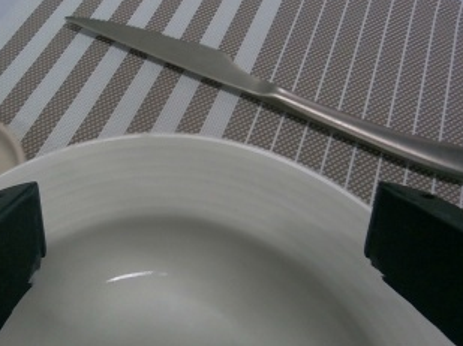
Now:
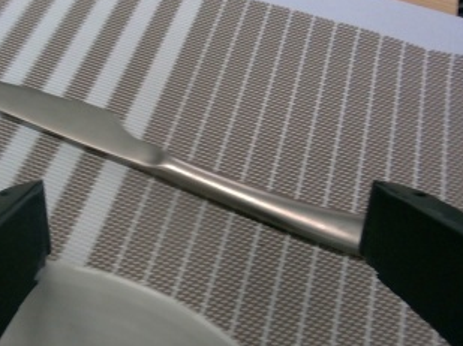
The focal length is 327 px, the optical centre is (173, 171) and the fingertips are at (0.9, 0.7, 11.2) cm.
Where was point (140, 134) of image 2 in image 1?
[248, 69]
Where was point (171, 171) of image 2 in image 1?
[278, 99]
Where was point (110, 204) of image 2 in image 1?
[225, 123]
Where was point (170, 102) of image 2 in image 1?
[273, 45]
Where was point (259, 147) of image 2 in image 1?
[353, 83]
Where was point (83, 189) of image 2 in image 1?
[201, 111]
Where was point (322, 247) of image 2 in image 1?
[412, 170]
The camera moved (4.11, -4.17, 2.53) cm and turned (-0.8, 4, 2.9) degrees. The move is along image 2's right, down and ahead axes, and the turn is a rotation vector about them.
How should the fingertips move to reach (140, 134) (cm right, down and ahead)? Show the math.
Same point in image 1: (248, 69)
Lens distortion: small
With the camera's turn undone = (248, 69) rotated by (0.8, -4, -2.9) degrees = (219, 62)
Shift in x = 219 - 140 = 79 px
Pixels from centre = 219 - 173 = 46 px
Depth = (focal length * move right - pixels from centre * move ahead) / shift = (327 * 4.11 - 46 * 2.53) / 79 = (1343.97 - 116.38) / 79 = 1227.59 / 79 = 15.5 cm
Right of the camera = (x - centre x) * depth / focal length = (140 - 173) * 15.5 / 327 = -1.6 cm
Down from the camera = (y - centre y) * depth / focal length = (134 - 171) * 15.5 / 327 = -1.8 cm
From the fingertips = (right, down, depth) - fingertips = (-1.6, -1.8, 15.5) - (0.9, 0.7, 11.2) = (-2.5, -2.5, 4.3) cm
Would the fingertips close on that exact spot? no
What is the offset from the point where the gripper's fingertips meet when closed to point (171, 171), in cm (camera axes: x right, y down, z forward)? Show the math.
Same point in image 1: (278, 99)
Lens distortion: small
With the camera's turn undone = (278, 99) rotated by (0.8, -4, -2.9) degrees = (250, 91)
Shift in y = 91 - 171 = -80 px
Pixels from centre = 91 - 171 = -80 px
Depth = (focal length * move down - pixels from centre * move ahead) / shift = (327 * (-4.17) - (-80) * 2.53) / (-80) = (-1363.59 - (-202.4)) / (-80) = -1161.19 / (-80) = 14.5 cm
Right of the camera = (x - centre x) * depth / focal length = (171 - 173) * 14.5 / 327 = -0.1 cm
Down from the camera = (y - centre y) * depth / focal length = (171 - 171) * 14.5 / 327 = 0.0 cm
From the fingertips = (right, down, depth) - fingertips = (-0.1, 0.0, 14.5) - (0.9, 0.7, 11.2) = (-1.0, -0.7, 3.3) cm
Would the fingertips close on that exact spot? no
